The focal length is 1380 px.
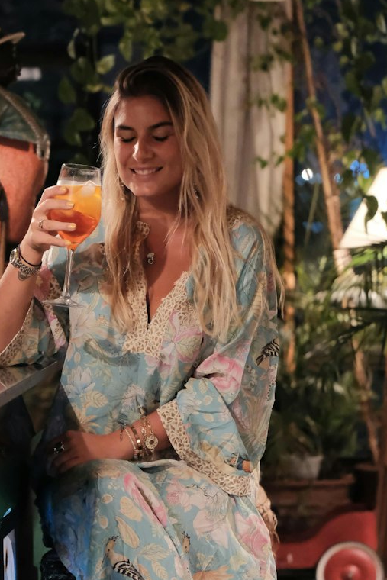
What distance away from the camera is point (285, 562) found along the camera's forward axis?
5.69 meters

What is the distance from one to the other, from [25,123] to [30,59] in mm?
3791

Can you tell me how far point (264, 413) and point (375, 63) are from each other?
15.7ft

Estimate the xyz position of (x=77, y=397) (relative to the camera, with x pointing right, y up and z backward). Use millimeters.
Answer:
(-255, -235, -3033)

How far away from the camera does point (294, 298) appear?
6923 millimetres

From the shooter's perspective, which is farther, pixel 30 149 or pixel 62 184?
pixel 30 149

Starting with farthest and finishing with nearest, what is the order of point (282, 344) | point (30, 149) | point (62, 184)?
1. point (282, 344)
2. point (30, 149)
3. point (62, 184)

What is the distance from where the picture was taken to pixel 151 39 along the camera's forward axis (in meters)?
5.99

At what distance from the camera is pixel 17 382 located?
268cm

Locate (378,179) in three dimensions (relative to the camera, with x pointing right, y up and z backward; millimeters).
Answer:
(882, 527, -6607)

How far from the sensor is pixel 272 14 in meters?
7.39

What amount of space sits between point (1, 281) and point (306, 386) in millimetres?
3580

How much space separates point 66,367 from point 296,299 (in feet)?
12.9

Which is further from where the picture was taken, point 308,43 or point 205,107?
point 308,43

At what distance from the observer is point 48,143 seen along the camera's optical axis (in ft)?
14.7

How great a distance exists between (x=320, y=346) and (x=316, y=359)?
21cm

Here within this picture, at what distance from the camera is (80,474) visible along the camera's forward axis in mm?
2836

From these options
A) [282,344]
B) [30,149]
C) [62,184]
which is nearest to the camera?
[62,184]

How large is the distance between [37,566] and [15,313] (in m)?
0.95

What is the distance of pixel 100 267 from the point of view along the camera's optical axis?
3148mm

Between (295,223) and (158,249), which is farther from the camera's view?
(295,223)

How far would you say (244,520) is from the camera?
2995 millimetres

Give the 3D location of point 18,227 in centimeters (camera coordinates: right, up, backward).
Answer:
(-57, 21, -448)
